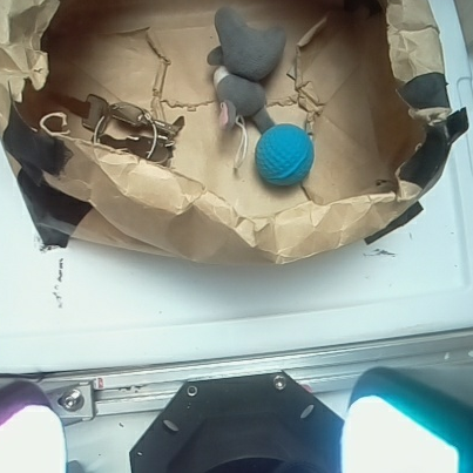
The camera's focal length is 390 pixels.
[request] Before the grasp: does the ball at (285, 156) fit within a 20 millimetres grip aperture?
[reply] No.
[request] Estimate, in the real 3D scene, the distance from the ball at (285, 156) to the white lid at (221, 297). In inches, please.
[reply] Around 4 inches.
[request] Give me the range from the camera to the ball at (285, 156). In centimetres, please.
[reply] Around 26 centimetres.
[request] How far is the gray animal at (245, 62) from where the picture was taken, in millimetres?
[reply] Around 257 millimetres.
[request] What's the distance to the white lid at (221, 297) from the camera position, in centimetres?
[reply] Around 29 centimetres.
